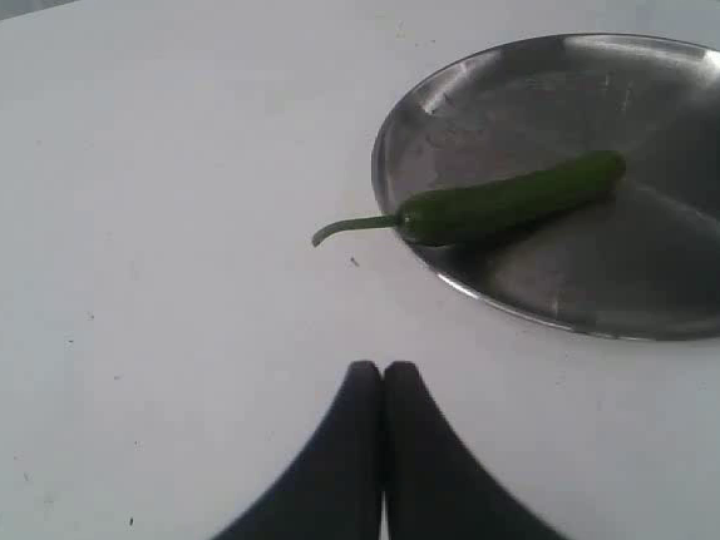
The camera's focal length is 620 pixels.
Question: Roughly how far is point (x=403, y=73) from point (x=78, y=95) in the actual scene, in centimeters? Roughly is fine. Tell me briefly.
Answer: Straight-line distance, point (x=403, y=73) to point (x=78, y=95): 25 cm.

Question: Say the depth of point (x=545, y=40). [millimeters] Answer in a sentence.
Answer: The distance from the camera to point (x=545, y=40) is 418 mm.

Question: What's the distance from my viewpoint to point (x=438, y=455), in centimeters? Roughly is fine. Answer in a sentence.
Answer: From where the picture was taken, point (x=438, y=455) is about 8 cm away.

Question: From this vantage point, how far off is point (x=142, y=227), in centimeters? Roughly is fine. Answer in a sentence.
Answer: Along the camera's viewing axis, point (x=142, y=227) is 35 cm out.

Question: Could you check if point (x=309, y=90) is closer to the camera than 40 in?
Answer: yes

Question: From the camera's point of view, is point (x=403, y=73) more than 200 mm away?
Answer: yes

